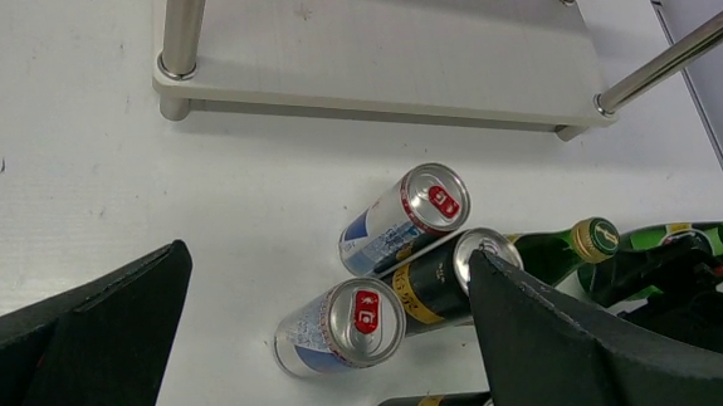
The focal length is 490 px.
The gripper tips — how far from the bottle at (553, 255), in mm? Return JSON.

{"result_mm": 241}

